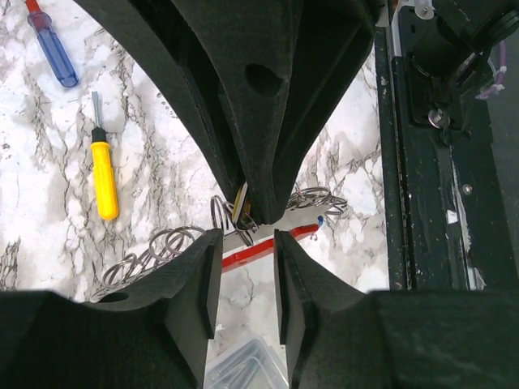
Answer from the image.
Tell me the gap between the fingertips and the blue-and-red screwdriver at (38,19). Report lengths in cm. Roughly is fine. 40cm.
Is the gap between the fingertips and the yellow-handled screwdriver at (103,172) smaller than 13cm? No.
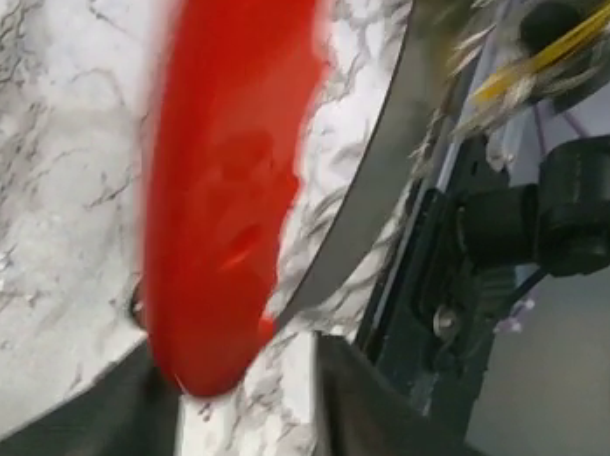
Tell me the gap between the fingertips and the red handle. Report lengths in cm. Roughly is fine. 5cm.
